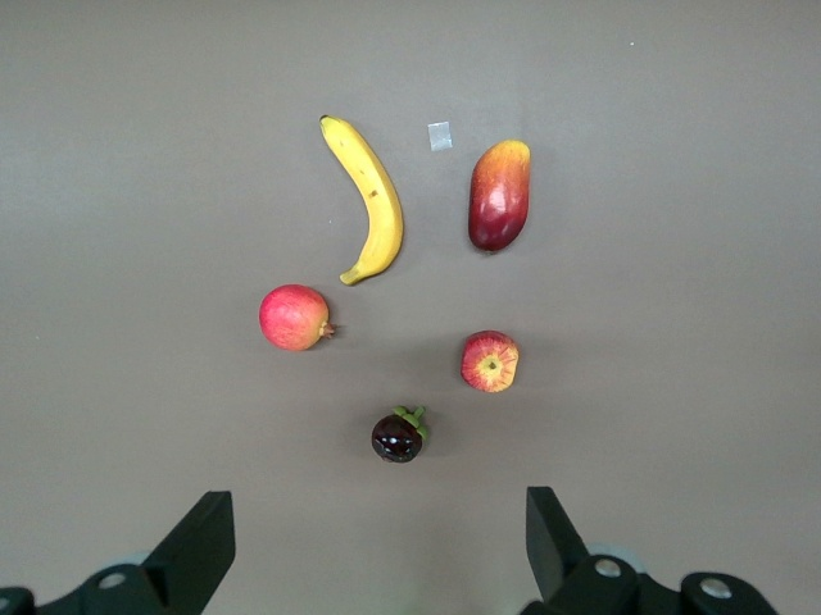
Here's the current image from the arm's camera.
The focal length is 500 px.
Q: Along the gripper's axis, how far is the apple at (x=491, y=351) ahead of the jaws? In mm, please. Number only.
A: 383
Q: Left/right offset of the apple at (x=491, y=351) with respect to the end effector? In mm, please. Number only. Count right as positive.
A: 95
